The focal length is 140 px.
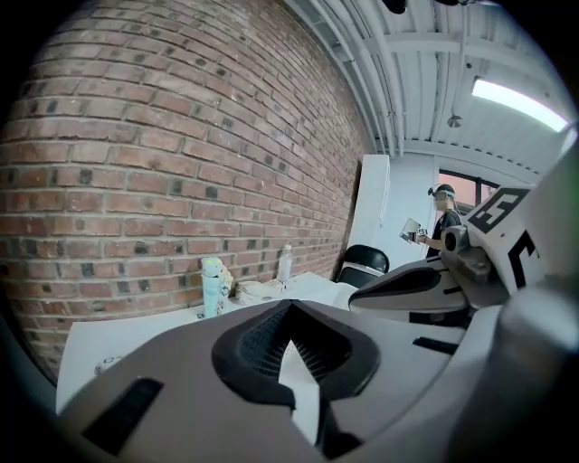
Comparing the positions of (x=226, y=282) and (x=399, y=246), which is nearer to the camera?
(x=226, y=282)

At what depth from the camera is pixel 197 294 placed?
0.412 metres

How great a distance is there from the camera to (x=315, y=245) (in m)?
0.966

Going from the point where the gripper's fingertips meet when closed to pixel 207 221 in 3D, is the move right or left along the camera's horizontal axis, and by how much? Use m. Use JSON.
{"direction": "left", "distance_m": 0.270}

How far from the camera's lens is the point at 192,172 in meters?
0.326

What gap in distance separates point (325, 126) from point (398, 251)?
2143 millimetres

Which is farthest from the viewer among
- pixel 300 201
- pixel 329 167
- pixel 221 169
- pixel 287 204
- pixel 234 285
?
pixel 329 167

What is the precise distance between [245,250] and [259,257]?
8.4 cm

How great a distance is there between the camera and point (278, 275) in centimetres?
69.0

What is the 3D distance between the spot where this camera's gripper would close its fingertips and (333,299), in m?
0.301

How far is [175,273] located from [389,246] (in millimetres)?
2569

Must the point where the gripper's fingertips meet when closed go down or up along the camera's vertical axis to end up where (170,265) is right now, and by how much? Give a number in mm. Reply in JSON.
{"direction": "down", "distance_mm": 42}

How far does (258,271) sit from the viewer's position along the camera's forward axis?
0.615 meters

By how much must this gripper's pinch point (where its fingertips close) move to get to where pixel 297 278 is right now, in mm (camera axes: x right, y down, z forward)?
(39, 230, 724)

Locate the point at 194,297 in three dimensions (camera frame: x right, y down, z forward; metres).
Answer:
(-0.339, 0.224, 0.403)

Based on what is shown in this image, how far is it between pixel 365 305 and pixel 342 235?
52.49 inches

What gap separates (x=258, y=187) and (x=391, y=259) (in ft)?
7.733

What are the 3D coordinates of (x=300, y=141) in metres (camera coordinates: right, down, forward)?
(0.056, -0.472, 0.619)

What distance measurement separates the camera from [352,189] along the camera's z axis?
132.7 cm

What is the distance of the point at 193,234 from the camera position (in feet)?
1.220

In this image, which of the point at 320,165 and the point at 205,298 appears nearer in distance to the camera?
the point at 205,298

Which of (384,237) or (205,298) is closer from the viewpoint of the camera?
(205,298)

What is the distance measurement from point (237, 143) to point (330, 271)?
4.328 feet

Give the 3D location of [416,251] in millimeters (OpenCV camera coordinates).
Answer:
(2004, 283, 1701)

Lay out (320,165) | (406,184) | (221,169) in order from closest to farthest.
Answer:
(221,169) < (320,165) < (406,184)

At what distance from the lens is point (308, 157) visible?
2.268ft

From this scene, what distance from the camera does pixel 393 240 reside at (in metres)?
1.927
